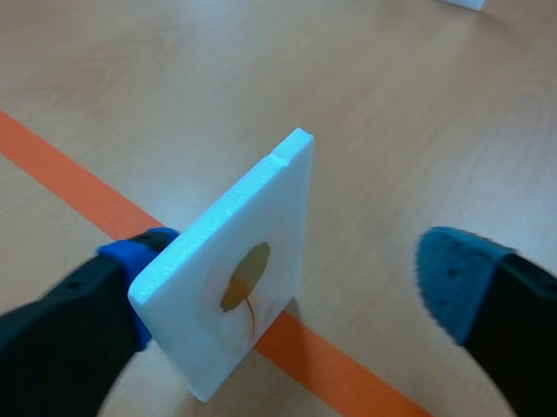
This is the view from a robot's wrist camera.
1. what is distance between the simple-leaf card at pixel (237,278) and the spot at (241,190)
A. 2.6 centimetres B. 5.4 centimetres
A
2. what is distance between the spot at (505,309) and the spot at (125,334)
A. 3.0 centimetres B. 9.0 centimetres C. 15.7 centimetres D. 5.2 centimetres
B
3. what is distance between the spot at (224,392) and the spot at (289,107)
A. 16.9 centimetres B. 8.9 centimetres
A
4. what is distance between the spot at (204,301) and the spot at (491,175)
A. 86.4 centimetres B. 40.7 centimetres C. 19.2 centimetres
C
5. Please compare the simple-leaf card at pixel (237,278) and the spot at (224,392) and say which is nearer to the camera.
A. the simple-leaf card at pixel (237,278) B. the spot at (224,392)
A
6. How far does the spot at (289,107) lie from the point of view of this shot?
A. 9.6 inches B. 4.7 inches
A
